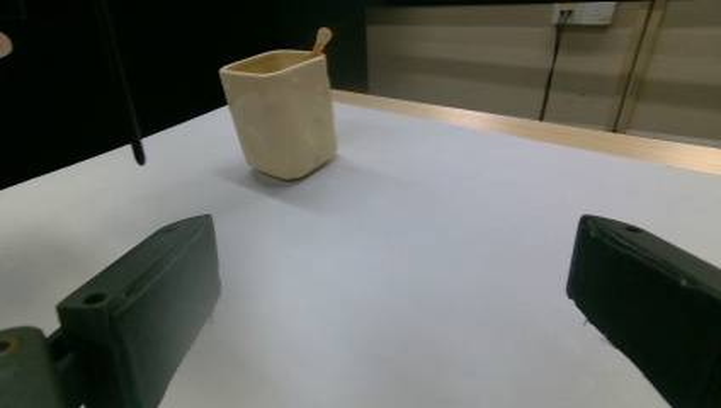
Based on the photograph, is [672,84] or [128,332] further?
[672,84]

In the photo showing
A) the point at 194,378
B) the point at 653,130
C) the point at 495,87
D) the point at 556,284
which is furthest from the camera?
the point at 495,87

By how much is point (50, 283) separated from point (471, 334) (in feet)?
1.037

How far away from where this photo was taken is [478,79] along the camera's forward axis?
1.492 meters

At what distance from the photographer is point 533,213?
0.294 meters

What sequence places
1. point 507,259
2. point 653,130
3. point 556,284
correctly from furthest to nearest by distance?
point 653,130, point 507,259, point 556,284

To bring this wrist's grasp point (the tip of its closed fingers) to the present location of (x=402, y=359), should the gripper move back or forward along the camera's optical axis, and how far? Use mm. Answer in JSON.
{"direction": "forward", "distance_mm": 89}

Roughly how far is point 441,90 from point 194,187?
1.415 meters

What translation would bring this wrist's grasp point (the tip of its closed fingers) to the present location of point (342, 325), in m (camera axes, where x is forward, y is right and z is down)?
(0.113, -0.019, 0.068)

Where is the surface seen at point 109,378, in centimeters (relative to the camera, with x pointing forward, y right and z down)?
(5.7, -3.9, 2.7)

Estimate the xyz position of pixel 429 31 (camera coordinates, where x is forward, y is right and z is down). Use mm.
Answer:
(1512, 284, -706)

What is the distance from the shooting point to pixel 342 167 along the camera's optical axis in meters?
0.391

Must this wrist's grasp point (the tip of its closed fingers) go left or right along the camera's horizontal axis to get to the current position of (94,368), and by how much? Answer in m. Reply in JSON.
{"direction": "left", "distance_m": 0.050}

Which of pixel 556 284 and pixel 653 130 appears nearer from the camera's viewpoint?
pixel 556 284

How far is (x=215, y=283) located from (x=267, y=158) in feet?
0.954

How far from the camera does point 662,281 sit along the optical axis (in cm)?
6.6

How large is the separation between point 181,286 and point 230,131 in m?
0.481

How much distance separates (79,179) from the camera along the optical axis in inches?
17.41

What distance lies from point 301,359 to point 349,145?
0.275m

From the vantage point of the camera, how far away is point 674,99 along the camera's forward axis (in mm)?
1174

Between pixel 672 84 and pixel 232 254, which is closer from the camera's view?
pixel 232 254

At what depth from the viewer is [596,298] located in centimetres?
8.3

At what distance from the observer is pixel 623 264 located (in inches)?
2.92

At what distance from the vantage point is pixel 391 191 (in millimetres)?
344

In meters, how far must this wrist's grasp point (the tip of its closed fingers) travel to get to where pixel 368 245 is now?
0.173

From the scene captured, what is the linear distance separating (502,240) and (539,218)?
0.138 feet

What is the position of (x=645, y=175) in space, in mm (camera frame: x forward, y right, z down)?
(319, 248, -24)
